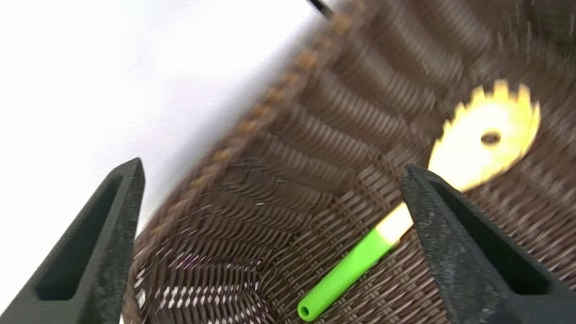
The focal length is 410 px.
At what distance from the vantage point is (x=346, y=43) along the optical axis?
0.189 m

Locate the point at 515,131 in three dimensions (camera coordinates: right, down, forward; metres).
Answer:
(0.120, -0.016, 0.232)

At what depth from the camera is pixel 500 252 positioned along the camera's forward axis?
95mm

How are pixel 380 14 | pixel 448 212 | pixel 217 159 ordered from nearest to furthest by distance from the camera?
pixel 448 212 < pixel 380 14 < pixel 217 159

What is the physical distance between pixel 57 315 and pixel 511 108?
240mm

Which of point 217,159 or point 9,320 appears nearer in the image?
point 9,320

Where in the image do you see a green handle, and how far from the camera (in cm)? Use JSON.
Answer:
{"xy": [349, 280], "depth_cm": 24.7}

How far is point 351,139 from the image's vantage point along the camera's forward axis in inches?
9.66

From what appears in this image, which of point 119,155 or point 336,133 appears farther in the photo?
point 336,133

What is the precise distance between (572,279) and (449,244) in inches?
6.08

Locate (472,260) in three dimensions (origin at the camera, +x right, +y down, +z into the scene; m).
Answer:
(0.040, 0.022, 0.093)

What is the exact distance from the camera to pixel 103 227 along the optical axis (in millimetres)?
92

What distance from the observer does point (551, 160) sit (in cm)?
22.5

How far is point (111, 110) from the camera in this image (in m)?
0.174

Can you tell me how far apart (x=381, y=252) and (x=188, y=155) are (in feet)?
0.395

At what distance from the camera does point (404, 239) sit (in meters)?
0.253

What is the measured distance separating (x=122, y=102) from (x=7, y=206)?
0.285 feet

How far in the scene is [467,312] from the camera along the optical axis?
94 mm
